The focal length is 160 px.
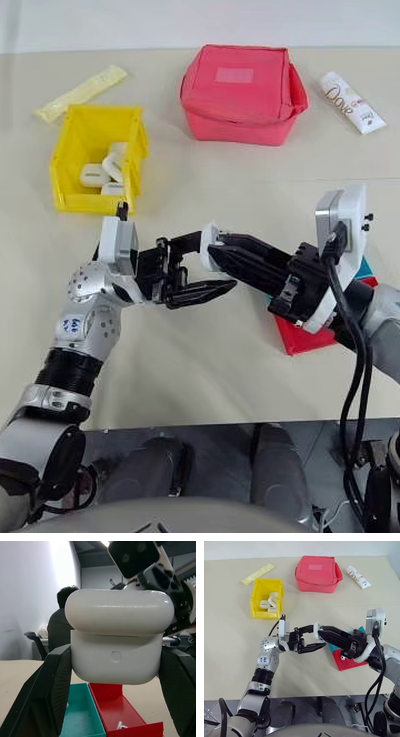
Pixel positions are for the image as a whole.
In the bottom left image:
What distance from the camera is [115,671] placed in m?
0.088

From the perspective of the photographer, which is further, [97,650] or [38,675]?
[97,650]

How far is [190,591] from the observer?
137 millimetres

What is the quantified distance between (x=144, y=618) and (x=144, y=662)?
25 millimetres

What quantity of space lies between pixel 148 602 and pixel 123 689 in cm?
37.9

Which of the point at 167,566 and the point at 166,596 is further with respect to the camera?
the point at 167,566

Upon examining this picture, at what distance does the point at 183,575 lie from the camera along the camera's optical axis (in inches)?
5.11

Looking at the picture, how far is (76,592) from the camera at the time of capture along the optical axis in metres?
0.083

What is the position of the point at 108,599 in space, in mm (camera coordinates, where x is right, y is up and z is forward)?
(5, 19, 77)

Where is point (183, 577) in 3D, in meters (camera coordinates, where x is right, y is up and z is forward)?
(0.071, 0.051, 0.131)

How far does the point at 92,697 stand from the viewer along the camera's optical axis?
12.00 inches

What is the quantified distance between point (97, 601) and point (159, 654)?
1.74 inches

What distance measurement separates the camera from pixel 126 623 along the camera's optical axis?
74 mm

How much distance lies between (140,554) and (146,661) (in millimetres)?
119

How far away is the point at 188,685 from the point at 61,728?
5.8 centimetres

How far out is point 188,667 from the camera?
0.068m

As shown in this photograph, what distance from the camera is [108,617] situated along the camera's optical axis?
7.6cm

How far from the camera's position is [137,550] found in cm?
15.2

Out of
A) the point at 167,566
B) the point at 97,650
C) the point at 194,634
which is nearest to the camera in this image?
the point at 97,650

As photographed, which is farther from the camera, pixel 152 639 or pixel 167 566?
pixel 167 566

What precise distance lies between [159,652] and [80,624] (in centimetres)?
4.5

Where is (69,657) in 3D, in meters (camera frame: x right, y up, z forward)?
(-0.016, -0.011, 0.091)

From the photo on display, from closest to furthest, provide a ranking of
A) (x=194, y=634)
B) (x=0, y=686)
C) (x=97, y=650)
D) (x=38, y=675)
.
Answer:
(x=38, y=675), (x=97, y=650), (x=194, y=634), (x=0, y=686)
